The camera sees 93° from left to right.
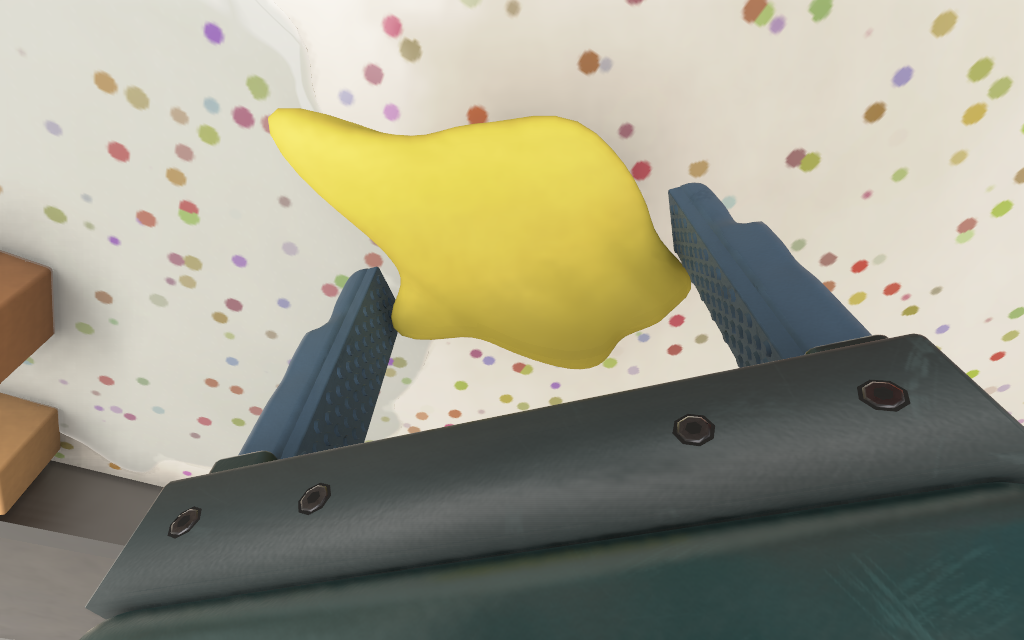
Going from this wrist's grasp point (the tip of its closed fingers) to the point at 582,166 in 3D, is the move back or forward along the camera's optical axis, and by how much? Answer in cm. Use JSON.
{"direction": "back", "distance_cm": 3.0}

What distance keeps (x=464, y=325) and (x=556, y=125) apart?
0.060m

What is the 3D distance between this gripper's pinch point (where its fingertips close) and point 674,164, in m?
0.103

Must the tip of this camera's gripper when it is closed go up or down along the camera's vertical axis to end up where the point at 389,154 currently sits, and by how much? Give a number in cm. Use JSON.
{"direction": "up", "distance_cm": 1.9}

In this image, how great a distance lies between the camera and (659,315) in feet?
0.484

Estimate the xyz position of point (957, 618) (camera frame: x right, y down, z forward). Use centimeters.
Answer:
(3.4, 2.3, 3.7)

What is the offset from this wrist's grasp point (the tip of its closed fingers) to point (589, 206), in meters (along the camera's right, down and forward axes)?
(0.016, -0.010, -0.025)

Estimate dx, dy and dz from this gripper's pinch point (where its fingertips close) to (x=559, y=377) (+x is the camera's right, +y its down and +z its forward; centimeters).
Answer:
(2.5, 5.5, 14.5)

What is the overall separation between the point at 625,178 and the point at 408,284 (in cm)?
6.6

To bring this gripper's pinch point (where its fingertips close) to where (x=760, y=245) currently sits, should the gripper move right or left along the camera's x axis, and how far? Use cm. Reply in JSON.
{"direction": "right", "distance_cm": 4.9}

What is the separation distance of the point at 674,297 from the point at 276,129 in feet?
0.387

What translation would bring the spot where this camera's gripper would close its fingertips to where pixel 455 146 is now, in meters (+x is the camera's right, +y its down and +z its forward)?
(-0.017, -0.022, -0.036)

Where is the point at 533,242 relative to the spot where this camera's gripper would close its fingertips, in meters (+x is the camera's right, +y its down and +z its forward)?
(0.002, -0.001, -0.023)

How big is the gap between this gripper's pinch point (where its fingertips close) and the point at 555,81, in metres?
0.085

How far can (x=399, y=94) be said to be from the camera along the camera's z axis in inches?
7.62

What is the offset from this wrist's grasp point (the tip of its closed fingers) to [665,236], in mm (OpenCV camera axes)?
(70, -21, 84)

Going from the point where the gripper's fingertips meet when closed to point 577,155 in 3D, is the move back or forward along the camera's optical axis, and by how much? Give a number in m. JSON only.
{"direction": "back", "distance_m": 0.032}

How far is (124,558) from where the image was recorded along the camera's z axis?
6.8 centimetres

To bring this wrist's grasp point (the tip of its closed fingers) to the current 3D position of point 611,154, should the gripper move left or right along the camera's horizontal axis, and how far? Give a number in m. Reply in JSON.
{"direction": "right", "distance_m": 0.021}

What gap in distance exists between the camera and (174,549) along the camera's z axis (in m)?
0.066
